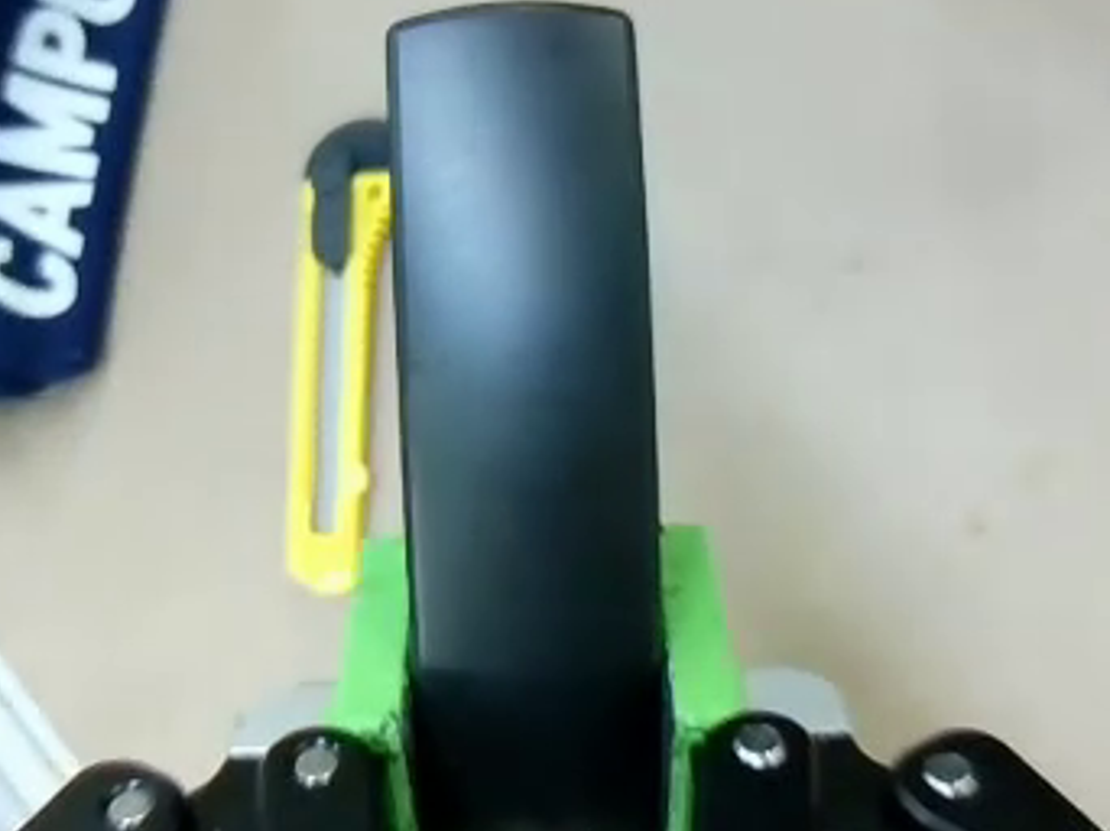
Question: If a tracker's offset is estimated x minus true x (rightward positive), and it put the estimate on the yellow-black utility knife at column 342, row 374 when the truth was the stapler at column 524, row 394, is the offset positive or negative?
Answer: negative

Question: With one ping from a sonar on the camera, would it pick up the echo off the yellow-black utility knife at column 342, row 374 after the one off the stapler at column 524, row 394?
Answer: yes

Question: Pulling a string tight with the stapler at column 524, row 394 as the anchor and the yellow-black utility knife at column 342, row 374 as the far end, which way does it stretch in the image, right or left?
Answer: left

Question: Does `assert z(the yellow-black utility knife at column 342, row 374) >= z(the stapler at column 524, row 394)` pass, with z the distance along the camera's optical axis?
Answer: yes

